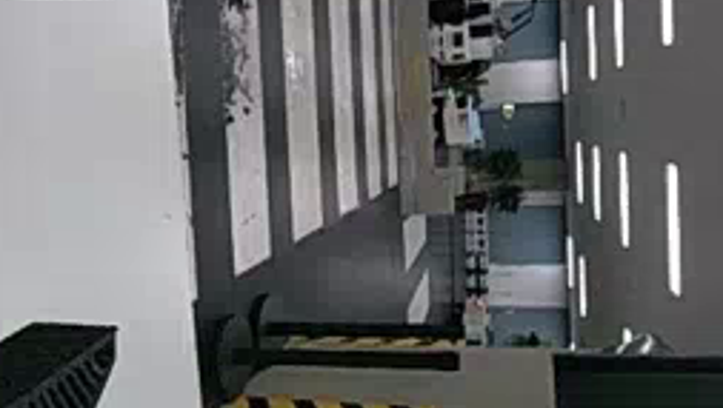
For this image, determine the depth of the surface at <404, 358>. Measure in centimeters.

~226.5 cm.

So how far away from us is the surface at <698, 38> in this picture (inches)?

~198.2 in.

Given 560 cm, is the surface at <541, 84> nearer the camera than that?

No.

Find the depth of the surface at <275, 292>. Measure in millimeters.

~2985 mm.

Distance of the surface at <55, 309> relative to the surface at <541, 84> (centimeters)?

~1363.1 cm.

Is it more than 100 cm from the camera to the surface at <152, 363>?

No.

